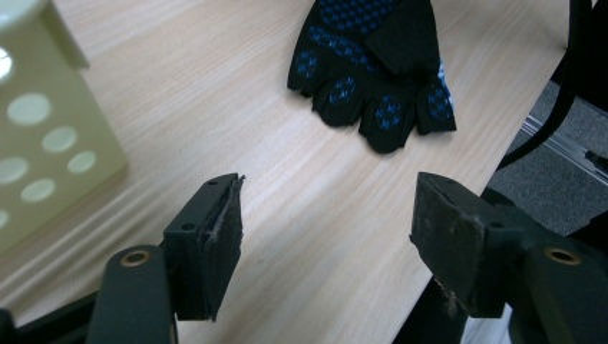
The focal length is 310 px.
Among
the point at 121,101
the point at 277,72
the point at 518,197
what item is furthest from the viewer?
the point at 518,197

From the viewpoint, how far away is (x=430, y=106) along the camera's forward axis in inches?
6.50

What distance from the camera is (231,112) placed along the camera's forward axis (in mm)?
154

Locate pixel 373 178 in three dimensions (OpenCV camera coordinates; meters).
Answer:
(0.034, 0.003, 0.151)

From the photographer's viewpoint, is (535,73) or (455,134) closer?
(455,134)

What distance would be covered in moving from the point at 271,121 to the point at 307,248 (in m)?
0.07

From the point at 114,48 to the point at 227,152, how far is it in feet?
0.28

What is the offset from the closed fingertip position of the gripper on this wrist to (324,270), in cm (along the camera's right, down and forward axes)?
(-0.1, 3.3, 1.4)

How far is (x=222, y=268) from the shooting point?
80mm

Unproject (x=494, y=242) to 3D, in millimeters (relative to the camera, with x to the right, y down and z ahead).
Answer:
(40, 15, 66)

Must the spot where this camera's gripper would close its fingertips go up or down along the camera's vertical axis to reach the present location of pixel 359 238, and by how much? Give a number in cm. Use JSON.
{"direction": "down", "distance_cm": 2.2}

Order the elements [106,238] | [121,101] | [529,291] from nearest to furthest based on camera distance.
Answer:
1. [529,291]
2. [106,238]
3. [121,101]

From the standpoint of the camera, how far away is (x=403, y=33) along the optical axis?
0.18m

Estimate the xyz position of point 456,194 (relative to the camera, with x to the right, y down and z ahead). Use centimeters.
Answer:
(4.0, 0.6, 8.2)

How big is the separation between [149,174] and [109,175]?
0.049ft

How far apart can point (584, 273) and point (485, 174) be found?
11.9cm

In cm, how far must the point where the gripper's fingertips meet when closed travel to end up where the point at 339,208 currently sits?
2.9

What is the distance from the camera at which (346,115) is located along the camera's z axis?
0.523 feet

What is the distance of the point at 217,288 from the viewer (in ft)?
0.25

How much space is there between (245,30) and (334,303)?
154mm

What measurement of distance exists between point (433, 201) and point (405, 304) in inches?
2.46

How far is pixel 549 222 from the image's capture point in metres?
1.06

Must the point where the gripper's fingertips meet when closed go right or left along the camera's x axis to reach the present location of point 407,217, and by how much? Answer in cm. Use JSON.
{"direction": "right", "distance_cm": 3.9}

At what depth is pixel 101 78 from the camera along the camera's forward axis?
0.15 m

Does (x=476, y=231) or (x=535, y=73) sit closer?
(x=476, y=231)

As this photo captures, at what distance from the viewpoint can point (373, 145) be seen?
0.517 ft
